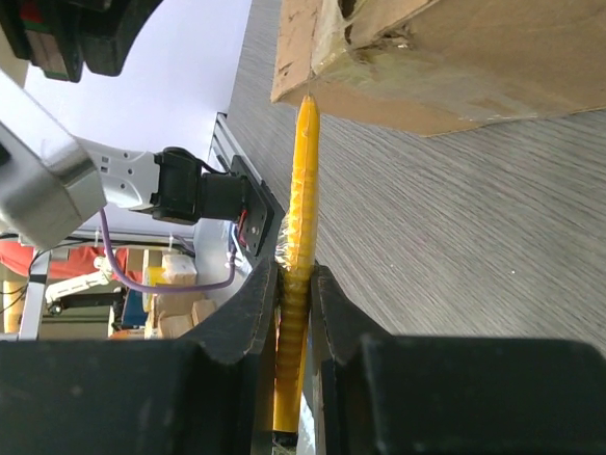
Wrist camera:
The camera sees point (224, 217) at a depth of fifty-five centimetres.
In the comparison between point (301, 176) and point (395, 399), the closer to the camera is point (395, 399).
Between point (182, 324) and point (257, 276), the one closer to the camera is point (257, 276).
In terms of distance to the camera, between point (80, 71) and point (448, 3) the larger belongs to point (80, 71).
The 3D distance between point (257, 276) and point (224, 217) comes to forty-four centimetres.
Point (448, 3) lies at a distance from point (395, 399) of about eleven centimetres.
